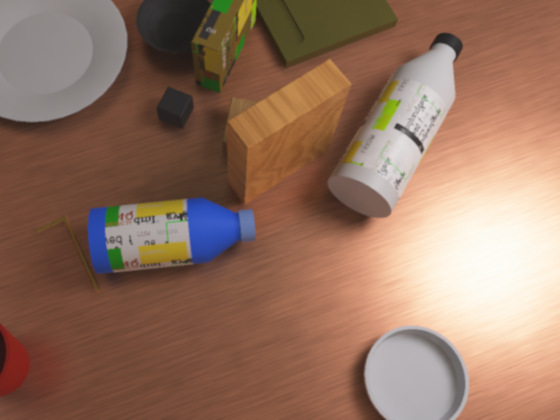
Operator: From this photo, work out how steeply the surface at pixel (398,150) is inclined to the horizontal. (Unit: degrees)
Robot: 17 deg
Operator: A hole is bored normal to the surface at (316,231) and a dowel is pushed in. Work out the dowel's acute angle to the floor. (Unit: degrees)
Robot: 90 deg
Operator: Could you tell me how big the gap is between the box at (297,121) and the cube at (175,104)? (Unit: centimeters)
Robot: 8cm
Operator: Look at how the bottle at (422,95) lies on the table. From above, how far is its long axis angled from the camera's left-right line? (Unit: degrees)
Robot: 60 deg
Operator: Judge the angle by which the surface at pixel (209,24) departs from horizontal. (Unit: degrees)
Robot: 0 deg
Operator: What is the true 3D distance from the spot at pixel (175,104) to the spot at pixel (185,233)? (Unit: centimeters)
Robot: 15cm
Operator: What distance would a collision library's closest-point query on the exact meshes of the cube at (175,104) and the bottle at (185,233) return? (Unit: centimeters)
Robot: 9cm
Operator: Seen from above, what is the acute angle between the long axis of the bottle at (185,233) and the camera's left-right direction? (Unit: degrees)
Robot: 8 deg
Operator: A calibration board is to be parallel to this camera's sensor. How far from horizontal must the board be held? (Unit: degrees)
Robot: 20 deg
